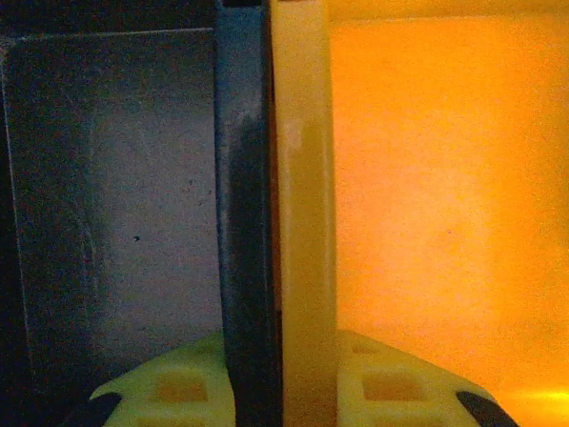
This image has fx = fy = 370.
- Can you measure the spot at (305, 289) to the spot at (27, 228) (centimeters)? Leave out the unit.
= 14.2
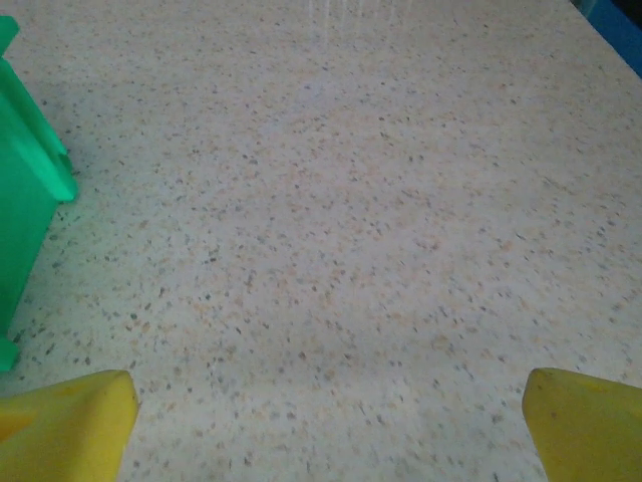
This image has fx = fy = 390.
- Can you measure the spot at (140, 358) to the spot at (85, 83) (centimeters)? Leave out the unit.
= 20.8
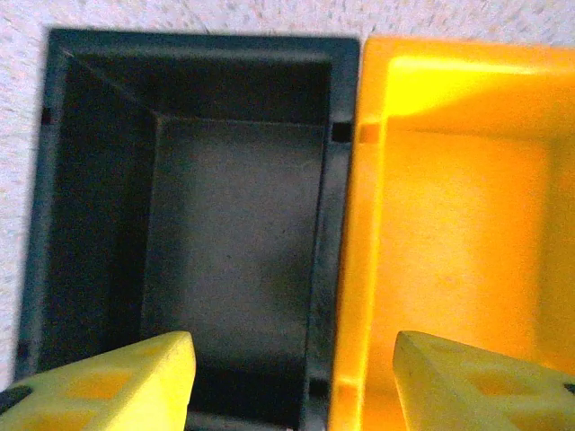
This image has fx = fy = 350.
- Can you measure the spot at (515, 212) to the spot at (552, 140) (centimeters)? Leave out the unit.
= 4.0
